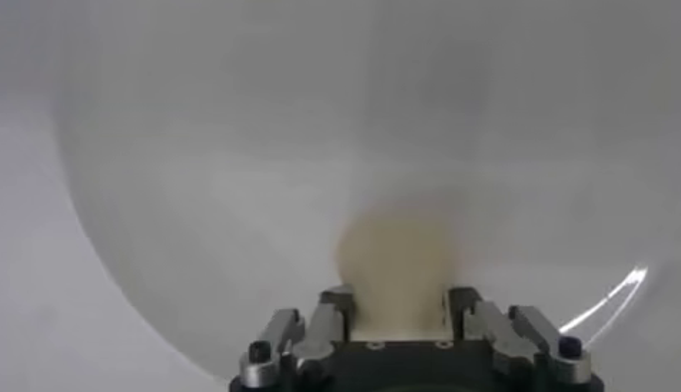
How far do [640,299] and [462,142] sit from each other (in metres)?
0.136

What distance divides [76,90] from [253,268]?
0.399 feet

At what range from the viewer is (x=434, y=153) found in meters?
0.241

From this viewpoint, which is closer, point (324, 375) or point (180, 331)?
point (324, 375)

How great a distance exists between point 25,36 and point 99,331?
0.150 metres

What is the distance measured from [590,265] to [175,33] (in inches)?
9.67

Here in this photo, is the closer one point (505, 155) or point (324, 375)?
point (324, 375)

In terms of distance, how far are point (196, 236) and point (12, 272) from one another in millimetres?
95

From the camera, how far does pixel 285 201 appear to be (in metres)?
0.244

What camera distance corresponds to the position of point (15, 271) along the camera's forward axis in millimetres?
250

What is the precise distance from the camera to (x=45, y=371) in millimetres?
257

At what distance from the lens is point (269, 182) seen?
243mm

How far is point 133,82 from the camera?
0.236 m

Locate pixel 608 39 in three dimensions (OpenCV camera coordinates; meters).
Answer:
(0.139, -0.081, 0.232)

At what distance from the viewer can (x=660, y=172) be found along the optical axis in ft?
0.789

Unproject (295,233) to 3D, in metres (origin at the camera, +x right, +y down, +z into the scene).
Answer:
(-0.023, 0.019, 0.246)

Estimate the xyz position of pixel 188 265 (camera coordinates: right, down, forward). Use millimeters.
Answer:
(-77, 35, 248)

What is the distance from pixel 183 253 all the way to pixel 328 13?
0.462ft

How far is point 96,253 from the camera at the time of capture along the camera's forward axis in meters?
0.248

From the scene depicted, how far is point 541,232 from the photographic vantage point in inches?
9.69
